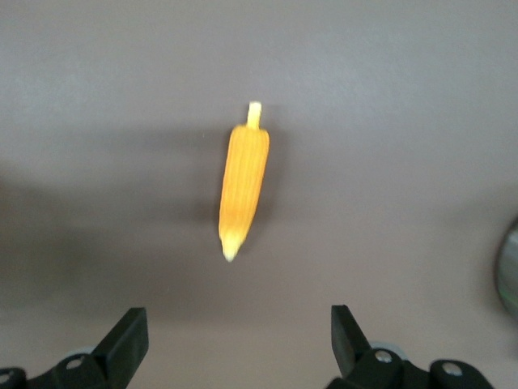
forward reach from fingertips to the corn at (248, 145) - 220mm.
